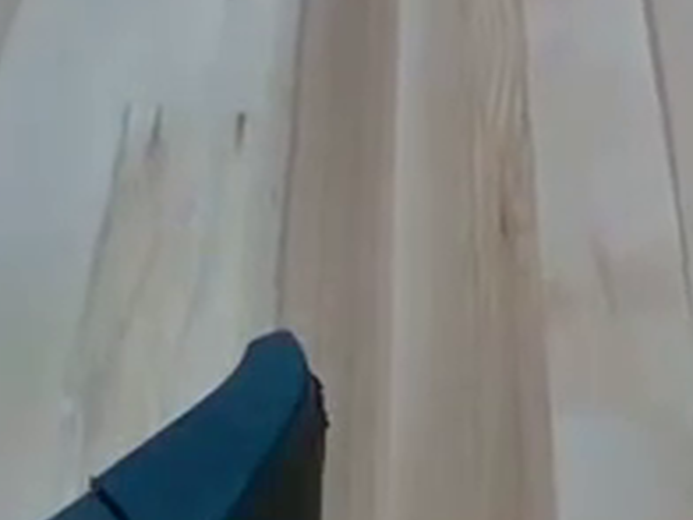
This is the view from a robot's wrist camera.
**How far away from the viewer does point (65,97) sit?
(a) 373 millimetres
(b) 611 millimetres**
a

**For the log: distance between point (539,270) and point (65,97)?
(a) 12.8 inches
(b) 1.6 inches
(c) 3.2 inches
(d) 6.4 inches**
d

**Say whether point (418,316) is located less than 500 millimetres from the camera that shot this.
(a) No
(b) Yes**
b

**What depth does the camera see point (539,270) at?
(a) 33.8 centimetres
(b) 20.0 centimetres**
a

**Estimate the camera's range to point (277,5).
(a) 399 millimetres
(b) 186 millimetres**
a

